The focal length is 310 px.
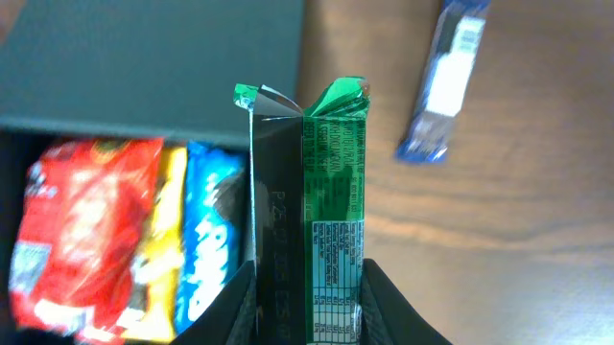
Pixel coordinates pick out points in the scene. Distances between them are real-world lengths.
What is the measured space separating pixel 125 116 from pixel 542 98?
1.059 feet

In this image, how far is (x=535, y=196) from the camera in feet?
0.884

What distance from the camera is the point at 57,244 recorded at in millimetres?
209

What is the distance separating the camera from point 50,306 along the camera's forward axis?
0.208 m

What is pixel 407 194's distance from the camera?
272mm

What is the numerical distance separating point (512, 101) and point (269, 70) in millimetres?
205

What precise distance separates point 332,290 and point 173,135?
0.518ft

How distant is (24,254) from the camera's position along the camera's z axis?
21.3 centimetres

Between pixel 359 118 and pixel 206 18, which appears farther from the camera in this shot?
pixel 206 18

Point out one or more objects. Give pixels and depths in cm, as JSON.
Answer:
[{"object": "yellow packet", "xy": [158, 241], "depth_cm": 23.2}, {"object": "green snack packet", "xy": [331, 193], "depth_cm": 8.1}]

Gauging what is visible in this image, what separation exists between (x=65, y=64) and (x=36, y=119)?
42mm

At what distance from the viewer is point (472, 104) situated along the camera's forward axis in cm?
26.1

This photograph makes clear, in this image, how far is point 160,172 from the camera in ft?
0.749

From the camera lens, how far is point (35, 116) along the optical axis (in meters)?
0.195

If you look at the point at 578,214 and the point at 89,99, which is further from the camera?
the point at 578,214

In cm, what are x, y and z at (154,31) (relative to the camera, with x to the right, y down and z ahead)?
(-10.7, -10.0, 22.1)

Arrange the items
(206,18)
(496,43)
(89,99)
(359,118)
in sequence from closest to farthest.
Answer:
(359,118) → (89,99) → (206,18) → (496,43)

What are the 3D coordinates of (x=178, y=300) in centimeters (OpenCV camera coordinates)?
(-9.8, 10.1, 24.1)
